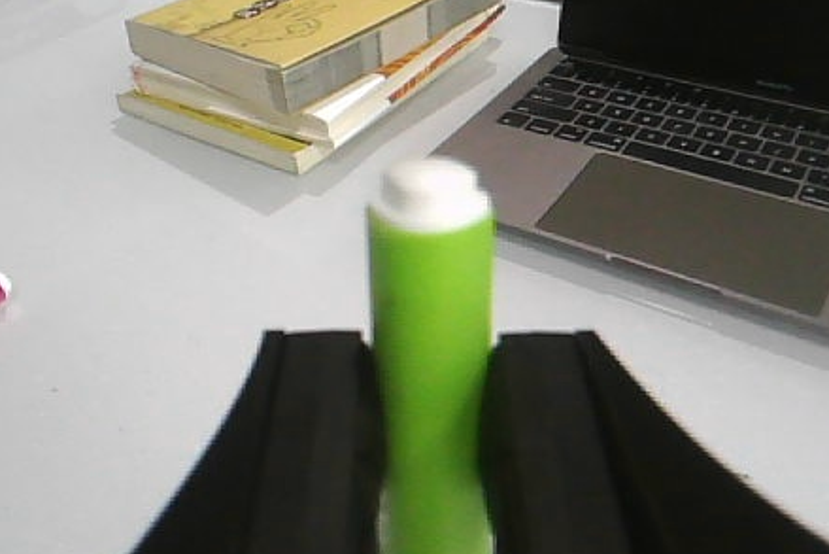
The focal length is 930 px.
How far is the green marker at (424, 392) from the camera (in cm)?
10.4
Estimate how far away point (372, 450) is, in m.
0.097
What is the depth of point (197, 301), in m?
0.449
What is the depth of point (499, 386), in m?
0.103
